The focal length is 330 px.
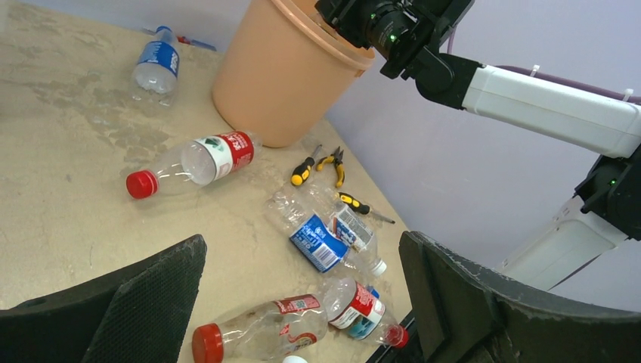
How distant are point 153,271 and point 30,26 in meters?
0.580

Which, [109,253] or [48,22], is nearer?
[109,253]

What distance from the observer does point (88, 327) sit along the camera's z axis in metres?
0.069

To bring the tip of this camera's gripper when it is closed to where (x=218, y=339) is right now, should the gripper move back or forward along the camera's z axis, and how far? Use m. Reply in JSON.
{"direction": "forward", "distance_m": 0.173}

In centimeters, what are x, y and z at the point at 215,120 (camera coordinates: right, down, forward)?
(-20.1, -11.4, 59.6)

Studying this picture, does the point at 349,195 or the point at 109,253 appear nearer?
the point at 109,253

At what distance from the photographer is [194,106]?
0.584 meters

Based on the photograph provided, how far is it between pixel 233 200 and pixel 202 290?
15.7 centimetres

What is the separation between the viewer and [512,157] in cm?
70.3

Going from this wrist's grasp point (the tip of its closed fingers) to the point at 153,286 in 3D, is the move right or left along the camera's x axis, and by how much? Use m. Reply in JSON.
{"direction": "left", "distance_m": 0.044}

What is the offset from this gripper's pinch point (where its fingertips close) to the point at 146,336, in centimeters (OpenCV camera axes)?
(-4.4, 2.0, -5.5)

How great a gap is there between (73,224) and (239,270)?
0.193 m

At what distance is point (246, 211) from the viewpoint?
0.505 meters

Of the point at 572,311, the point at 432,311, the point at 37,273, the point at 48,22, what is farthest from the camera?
the point at 48,22

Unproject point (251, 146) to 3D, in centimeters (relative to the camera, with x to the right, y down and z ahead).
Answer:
(-11.6, -5.8, 51.7)

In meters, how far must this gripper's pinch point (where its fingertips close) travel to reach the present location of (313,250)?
0.356

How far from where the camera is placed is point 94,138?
1.368 feet

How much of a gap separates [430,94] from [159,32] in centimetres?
50.6

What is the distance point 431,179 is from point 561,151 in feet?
0.889

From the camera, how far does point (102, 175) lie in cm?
39.4

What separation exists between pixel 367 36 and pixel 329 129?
43.0cm

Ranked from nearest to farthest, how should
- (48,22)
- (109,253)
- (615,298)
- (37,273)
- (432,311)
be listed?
(432,311)
(37,273)
(109,253)
(48,22)
(615,298)

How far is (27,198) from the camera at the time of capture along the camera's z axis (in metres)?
0.328

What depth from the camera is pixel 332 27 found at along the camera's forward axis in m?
0.486

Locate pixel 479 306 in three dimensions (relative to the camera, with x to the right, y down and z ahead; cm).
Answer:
(3.8, 3.0, 8.0)

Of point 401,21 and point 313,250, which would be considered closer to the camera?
point 401,21

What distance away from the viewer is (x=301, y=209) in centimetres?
50.7
